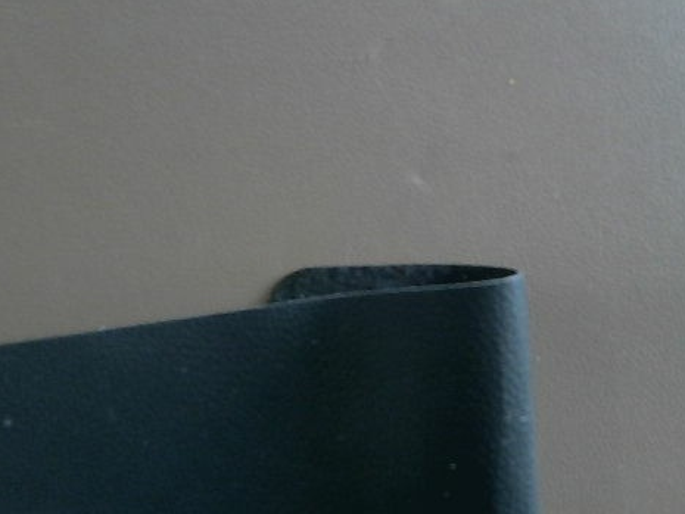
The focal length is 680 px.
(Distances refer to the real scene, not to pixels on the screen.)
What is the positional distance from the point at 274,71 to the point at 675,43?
91mm

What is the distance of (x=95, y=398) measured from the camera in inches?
6.10

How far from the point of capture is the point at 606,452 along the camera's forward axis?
0.16 metres

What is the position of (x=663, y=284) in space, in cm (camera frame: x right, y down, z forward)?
(7.5, 0.7, 15.5)

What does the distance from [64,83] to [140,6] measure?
2.4 centimetres

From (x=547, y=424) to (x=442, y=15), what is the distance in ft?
0.32

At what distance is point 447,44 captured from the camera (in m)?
0.15

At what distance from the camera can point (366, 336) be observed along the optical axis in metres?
0.15

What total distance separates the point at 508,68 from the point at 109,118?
9.1 centimetres

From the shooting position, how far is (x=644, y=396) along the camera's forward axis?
0.521 feet

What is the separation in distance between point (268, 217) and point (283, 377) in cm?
3.6

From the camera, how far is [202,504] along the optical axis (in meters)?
0.15

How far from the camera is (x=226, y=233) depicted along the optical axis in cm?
15.8

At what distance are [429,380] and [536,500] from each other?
0.141 ft

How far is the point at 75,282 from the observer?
0.529 feet

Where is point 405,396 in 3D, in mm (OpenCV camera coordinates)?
(14, 31, 150)

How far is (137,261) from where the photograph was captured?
16.0 cm

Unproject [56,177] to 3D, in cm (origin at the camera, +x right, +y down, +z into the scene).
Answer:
(-6.5, -1.8, 15.9)
